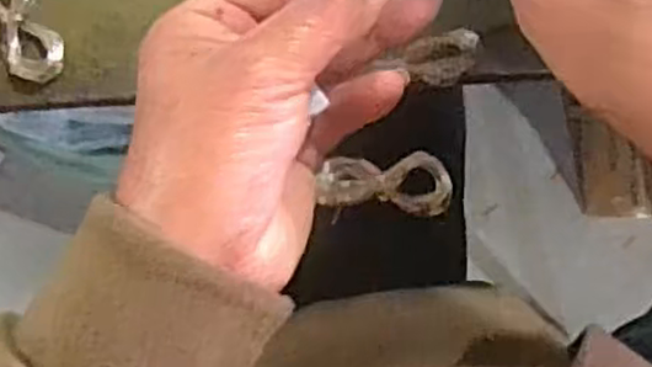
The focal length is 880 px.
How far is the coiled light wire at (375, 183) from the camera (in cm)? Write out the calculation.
Endpoints: (315, 183), (453, 184)
True size ≈ 5.4 cm
Size in pixels = √((453 - 315)² + (184 - 183)²) = 138 px
Distance from the camera = focal length × true size / size in pixels = 880 × 5.4 / 138 = 34.4 cm
